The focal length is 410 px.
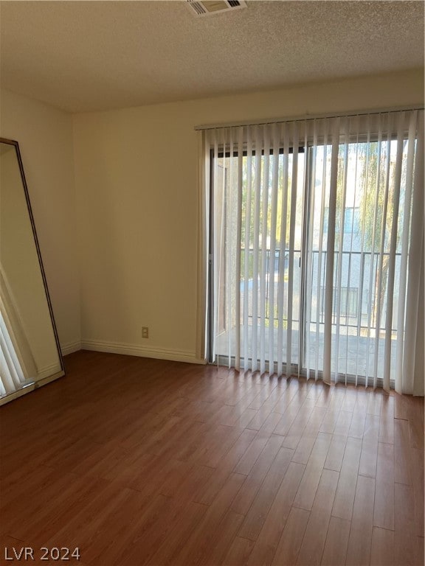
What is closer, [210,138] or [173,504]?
[173,504]

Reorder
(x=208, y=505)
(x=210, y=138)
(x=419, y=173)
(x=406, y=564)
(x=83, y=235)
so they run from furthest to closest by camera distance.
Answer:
1. (x=83, y=235)
2. (x=210, y=138)
3. (x=419, y=173)
4. (x=208, y=505)
5. (x=406, y=564)

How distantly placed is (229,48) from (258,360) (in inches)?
104

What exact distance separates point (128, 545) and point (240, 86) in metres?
3.42

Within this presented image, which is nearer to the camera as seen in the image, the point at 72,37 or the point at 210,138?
the point at 72,37

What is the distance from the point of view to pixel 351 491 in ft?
7.11

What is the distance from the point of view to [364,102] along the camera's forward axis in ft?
11.1

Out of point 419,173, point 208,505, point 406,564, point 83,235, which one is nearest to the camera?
point 406,564

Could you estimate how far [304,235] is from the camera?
3643mm

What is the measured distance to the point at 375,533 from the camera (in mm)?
1872

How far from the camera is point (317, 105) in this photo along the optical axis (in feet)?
11.6

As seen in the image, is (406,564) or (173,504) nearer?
(406,564)

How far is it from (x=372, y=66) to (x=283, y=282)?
1.85 meters

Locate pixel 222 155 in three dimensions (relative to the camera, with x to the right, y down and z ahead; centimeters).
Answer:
(9, -122, 388)

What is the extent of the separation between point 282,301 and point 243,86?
193cm

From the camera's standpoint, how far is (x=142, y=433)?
279 cm

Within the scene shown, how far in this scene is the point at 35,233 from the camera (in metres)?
3.85

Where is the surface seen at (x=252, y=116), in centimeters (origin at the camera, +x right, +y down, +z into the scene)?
(37, -153, 375)

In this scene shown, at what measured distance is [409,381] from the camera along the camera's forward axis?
11.3 feet

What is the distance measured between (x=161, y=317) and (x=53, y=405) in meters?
1.46

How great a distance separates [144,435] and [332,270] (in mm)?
2037

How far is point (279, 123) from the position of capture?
11.9 feet

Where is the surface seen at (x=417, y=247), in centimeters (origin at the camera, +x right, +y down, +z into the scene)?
(166, -29, 329)
